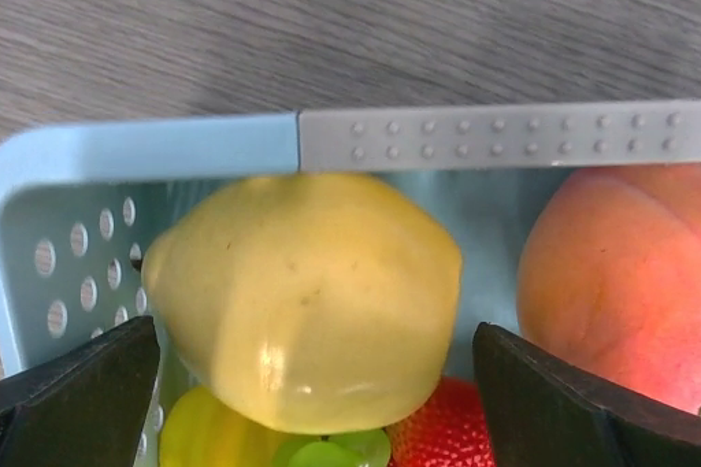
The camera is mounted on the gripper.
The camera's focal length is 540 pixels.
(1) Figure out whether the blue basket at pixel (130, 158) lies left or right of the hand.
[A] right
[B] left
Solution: B
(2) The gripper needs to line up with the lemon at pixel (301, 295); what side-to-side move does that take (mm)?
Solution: left: 2 mm
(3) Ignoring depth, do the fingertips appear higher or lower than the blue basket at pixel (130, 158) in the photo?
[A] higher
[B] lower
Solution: B
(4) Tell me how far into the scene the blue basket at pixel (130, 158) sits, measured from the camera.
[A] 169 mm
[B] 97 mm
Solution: B
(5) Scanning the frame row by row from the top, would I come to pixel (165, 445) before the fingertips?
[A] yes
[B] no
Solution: B
